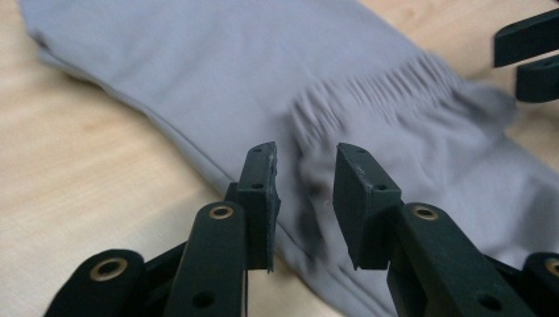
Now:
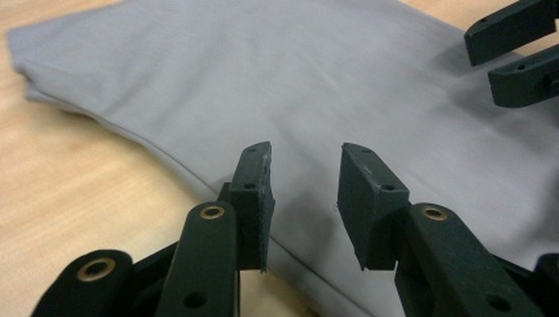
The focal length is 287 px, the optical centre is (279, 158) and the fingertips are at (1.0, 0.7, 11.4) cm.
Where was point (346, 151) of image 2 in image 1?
[340, 151]
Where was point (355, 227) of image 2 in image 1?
[348, 226]
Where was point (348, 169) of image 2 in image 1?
[342, 169]
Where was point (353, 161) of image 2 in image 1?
[347, 161]
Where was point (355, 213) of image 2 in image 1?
[348, 212]
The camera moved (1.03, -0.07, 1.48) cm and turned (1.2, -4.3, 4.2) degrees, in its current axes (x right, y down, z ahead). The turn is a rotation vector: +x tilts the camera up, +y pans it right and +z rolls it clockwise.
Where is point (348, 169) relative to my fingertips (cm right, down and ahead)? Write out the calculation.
Same point in image 1: (342, 169)
Lens distortion: small
With the camera's turn undone = (342, 169) rotated by (-1.2, 4.3, -4.2) degrees = (366, 170)
Shift in x = 366 - 348 = 18 px
Pixels from centre = 366 - 279 = 87 px
Depth = (focal length * move right - pixels from centre * move ahead) / shift = (287 * 1.03 - 87 * 1.48) / 18 = (295.61 - 128.76) / 18 = 166.85 / 18 = 9.3 cm
Right of the camera = (x - centre x) * depth / focal length = (348 - 279) * 9.3 / 287 = 2.2 cm
Down from the camera = (y - centre y) * depth / focal length = (169 - 158) * 9.3 / 287 = 0.4 cm
From the fingertips = (right, down, depth) - fingertips = (2.2, 0.4, 9.3) - (1.0, 0.7, 11.4) = (1.2, -0.3, -2.1) cm
Between the fingers? yes
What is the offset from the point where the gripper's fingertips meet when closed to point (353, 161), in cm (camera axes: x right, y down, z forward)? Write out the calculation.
Same point in image 1: (347, 161)
Lens distortion: small
With the camera's turn undone = (347, 161) rotated by (-1.2, 4.3, -4.2) degrees = (370, 161)
Shift in x = 370 - 353 = 17 px
Pixels from centre = 370 - 279 = 91 px
Depth = (focal length * move right - pixels from centre * move ahead) / shift = (287 * 1.03 - 91 * 1.48) / 17 = (295.61 - 134.68) / 17 = 160.93 / 17 = 9.5 cm
Right of the camera = (x - centre x) * depth / focal length = (353 - 279) * 9.5 / 287 = 2.4 cm
Down from the camera = (y - centre y) * depth / focal length = (161 - 158) * 9.5 / 287 = 0.1 cm
From the fingertips = (right, down, depth) - fingertips = (2.4, 0.1, 9.5) - (1.0, 0.7, 11.4) = (1.4, -0.6, -1.9) cm
Between the fingers? maybe
